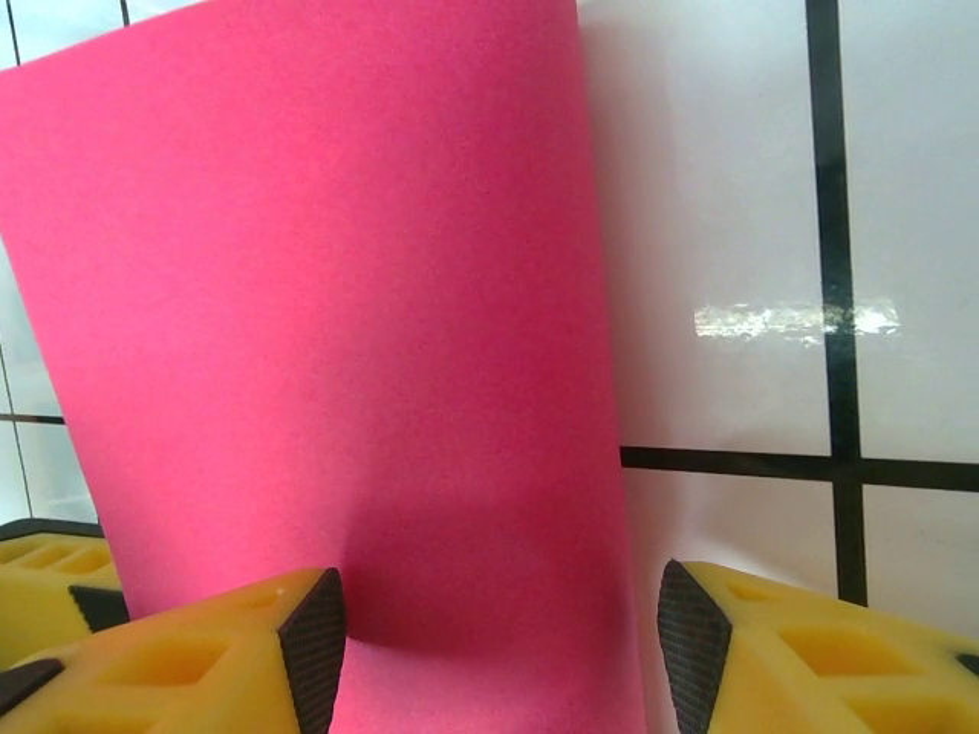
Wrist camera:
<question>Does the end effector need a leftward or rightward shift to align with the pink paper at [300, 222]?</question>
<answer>left</answer>
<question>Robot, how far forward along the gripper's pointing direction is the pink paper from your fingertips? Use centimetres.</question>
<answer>2.1 cm</answer>
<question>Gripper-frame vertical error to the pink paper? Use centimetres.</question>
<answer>5.3 cm up</answer>
